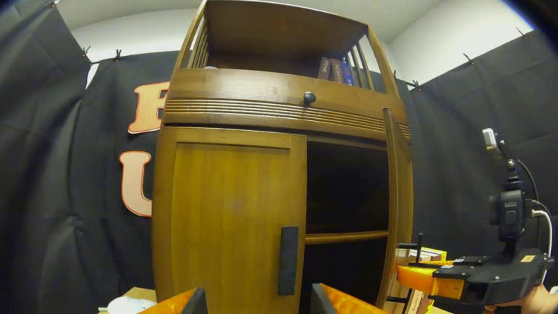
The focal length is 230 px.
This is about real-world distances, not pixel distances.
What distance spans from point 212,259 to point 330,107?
0.404 metres

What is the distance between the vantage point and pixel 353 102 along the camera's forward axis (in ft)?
1.571

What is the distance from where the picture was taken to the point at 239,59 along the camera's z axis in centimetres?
92.3

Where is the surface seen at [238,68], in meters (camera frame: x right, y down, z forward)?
(-0.166, -0.448, 0.916)

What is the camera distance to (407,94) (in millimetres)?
1223

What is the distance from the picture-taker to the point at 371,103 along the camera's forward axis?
19.31 inches

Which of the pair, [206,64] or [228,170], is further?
[206,64]

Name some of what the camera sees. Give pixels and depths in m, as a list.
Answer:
- round knob [309, 98]: 0.440 m
- dark vertical handle [288, 260]: 0.337 m
- wooden shoe cabinet [229, 106]: 0.411 m

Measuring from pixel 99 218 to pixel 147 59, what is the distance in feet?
3.438

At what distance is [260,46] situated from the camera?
86.8cm

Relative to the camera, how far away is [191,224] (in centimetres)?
33.7

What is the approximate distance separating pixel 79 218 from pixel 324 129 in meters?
1.119

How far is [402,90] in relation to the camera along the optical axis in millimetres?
1234

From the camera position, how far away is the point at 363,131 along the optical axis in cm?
46.0

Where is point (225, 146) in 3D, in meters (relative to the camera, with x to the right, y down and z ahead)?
(-0.092, -0.021, 0.384)

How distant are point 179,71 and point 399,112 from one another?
52.0 centimetres

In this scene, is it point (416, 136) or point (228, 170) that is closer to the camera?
point (228, 170)

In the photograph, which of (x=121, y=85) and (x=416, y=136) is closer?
(x=121, y=85)
